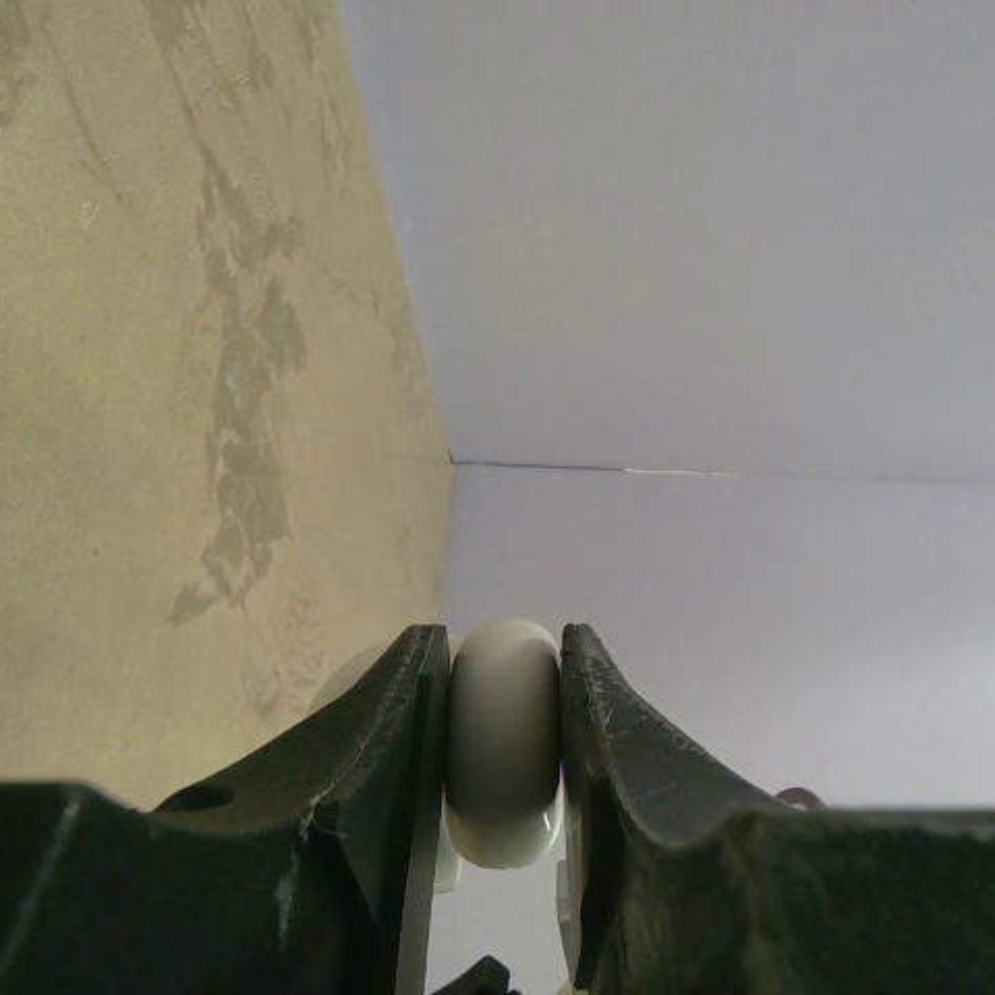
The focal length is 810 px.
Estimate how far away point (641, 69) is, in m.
0.486
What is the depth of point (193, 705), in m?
0.297
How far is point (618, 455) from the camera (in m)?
0.943
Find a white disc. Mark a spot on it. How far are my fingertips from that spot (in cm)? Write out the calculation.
Where the fingertips would meet: at (500, 640), depth ≈ 14.8 cm
White disc: at (504, 736), depth ≈ 12.9 cm
Ahead = object depth − fingertip depth = 12.9 − 14.8 = -1.9 cm
Right of the fingertips ≈ 0.2 cm
Down from the fingertips ≈ 1.2 cm
Total distance = √(ahead² + right² + down²) = √((-1.9)² + 0.2² + 1.2²) = 2.3 cm
